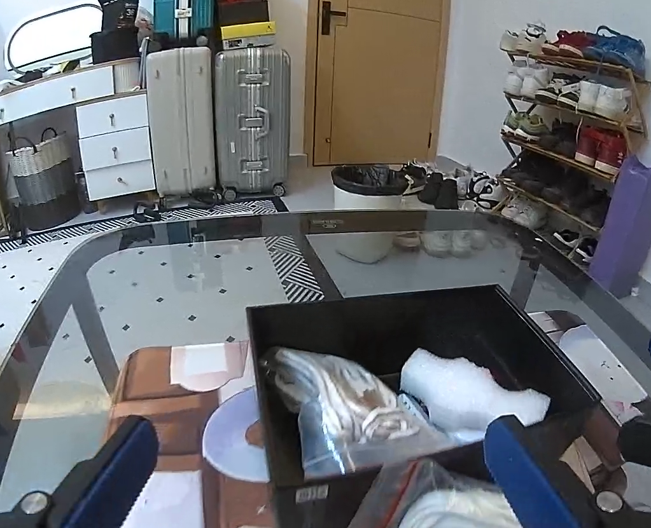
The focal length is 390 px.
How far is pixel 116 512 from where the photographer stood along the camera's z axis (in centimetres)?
6.7

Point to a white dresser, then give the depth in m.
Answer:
[115, 137], 1.543 m

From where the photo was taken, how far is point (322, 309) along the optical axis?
9.09 inches

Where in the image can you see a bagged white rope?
(459,525)

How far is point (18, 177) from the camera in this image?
143.5cm

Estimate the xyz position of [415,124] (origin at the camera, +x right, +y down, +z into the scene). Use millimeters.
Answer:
(609, -961, 2499)

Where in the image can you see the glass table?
(210, 258)

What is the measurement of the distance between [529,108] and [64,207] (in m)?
2.331

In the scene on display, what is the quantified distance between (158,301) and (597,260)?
1.494 metres

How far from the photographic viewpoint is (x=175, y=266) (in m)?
0.425

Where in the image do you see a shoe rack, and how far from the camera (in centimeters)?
(567, 124), 140.4 centimeters

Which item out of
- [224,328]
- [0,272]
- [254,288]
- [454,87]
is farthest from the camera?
[454,87]

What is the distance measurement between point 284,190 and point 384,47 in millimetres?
1169

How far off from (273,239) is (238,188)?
1.411 metres

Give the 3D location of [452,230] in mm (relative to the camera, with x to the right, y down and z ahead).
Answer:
(191, -52, 569)

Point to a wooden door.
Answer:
[382, 23]

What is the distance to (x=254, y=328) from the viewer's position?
0.700 feet

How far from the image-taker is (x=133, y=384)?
0.253 metres

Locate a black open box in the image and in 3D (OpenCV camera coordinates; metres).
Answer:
(325,502), at (0.000, 0.096, 0.136)

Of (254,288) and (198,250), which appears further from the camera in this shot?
(198,250)

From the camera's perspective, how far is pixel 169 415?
0.232 metres

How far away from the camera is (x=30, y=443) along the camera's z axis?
7.68 inches

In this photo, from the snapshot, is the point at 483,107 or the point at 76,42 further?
the point at 483,107
